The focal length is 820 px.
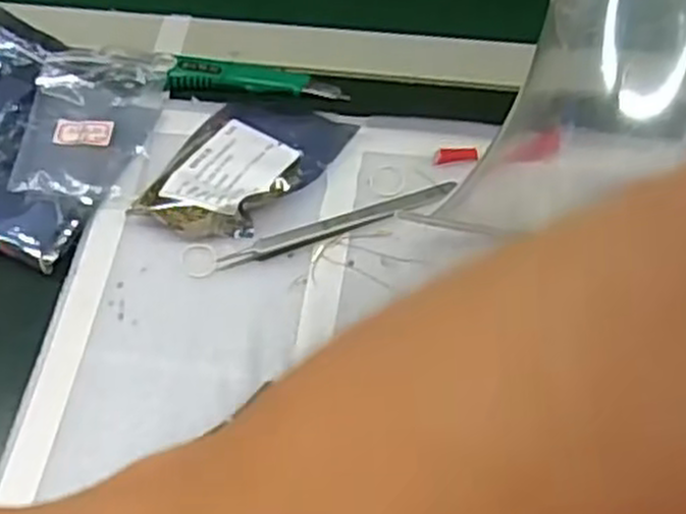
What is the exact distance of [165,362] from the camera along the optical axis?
429 mm

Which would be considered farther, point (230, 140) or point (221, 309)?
point (230, 140)

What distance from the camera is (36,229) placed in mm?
469

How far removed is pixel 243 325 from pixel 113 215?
0.11 meters

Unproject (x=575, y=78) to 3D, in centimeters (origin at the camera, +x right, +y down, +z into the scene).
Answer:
(9.8, -7.6, 35.6)

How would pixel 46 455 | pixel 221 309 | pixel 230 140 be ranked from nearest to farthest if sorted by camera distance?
pixel 46 455
pixel 221 309
pixel 230 140

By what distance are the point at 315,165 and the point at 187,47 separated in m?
0.15

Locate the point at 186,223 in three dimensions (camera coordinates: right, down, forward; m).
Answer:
(-0.088, -0.019, 0.457)

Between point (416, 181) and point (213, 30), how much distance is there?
0.19 metres

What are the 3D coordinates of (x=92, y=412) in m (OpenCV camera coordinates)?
(-0.129, 0.080, 0.412)

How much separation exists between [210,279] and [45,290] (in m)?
0.09

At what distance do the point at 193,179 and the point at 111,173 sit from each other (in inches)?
2.21

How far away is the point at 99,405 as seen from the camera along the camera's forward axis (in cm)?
41.4

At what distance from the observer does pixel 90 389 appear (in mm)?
419

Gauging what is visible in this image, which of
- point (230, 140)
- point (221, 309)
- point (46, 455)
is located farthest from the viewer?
point (230, 140)

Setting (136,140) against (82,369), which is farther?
(136,140)

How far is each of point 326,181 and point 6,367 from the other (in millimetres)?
209

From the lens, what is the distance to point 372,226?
0.47m

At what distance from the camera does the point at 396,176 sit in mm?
485

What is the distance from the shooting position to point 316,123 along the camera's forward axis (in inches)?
20.22

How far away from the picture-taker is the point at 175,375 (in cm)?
42.6

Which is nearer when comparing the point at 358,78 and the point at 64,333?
the point at 64,333

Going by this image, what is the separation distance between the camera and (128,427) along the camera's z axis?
0.41m
